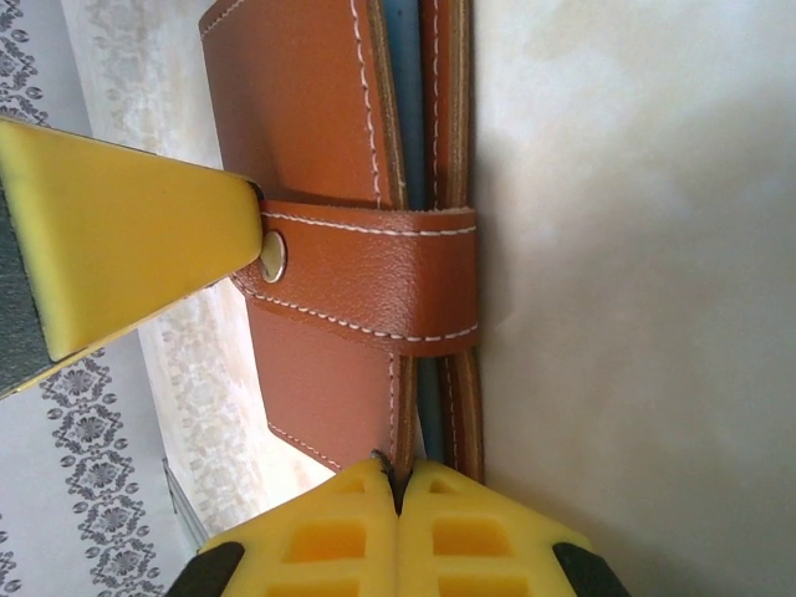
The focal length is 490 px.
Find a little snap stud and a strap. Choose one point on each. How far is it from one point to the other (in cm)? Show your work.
Little snap stud: at (273, 258), depth ~ 9.4 cm
Strap: at (373, 280), depth ~ 7.5 cm
Difference in the image plane ~ 2.1 cm
Depth difference = 9.4 - 7.5 = 1.9 cm
Total distance = sqrt(difference in the image plane**2 + depth difference**2) = sqrt(2.1**2 + 1.9**2) = 2.8 cm
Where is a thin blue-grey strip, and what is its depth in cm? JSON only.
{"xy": [411, 124], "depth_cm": 7.3}
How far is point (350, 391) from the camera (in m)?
0.097
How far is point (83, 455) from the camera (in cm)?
57.2
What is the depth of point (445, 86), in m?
0.070
